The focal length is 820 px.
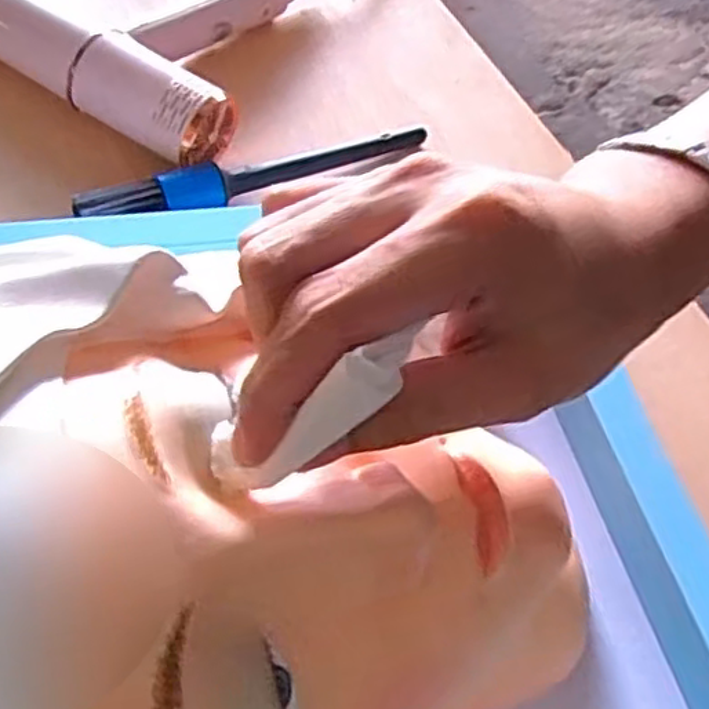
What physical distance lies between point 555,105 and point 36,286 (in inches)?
67.24

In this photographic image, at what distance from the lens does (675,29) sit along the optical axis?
6.409 ft

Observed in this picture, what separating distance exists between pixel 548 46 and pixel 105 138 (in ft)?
5.298

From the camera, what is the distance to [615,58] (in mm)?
1881

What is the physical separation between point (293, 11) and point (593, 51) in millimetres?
1515

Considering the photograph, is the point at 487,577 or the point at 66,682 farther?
the point at 487,577

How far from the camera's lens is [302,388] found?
0.656 feet

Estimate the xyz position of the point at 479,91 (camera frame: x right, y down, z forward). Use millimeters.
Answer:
(78, -171, 538)

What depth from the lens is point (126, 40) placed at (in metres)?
0.439

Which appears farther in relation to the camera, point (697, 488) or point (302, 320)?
point (697, 488)

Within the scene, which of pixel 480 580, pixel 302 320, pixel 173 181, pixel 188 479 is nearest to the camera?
pixel 302 320

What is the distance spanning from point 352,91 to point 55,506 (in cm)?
38.3

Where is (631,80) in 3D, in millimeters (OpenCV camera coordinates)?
(580, -596, 1856)

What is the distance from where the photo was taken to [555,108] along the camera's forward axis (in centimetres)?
177.7

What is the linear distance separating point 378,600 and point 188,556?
56mm

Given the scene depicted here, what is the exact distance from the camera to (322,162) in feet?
1.546

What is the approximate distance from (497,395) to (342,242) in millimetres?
59

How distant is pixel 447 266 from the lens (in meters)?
0.199

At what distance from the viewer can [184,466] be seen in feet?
0.717

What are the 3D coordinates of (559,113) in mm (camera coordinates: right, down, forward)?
(414, -507, 1774)

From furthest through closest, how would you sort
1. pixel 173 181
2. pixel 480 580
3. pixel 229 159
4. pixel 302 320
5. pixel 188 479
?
pixel 229 159 → pixel 173 181 → pixel 480 580 → pixel 188 479 → pixel 302 320

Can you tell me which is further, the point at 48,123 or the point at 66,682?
the point at 48,123

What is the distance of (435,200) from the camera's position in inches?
8.10
